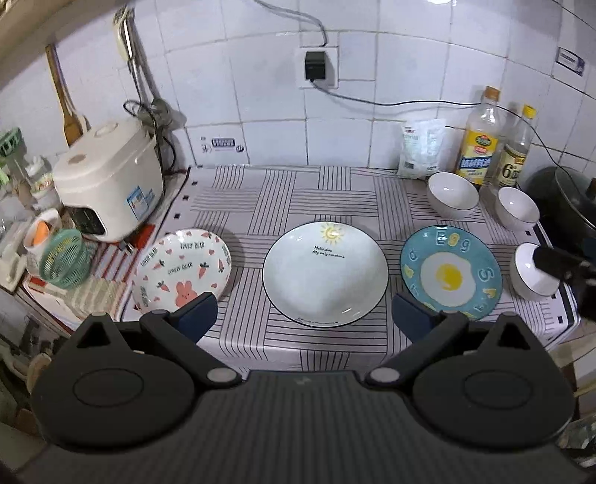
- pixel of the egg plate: (450, 272)
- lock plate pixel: can't see any lock plate
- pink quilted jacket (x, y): not found
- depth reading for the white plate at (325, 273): 47.0 cm
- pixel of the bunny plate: (182, 271)
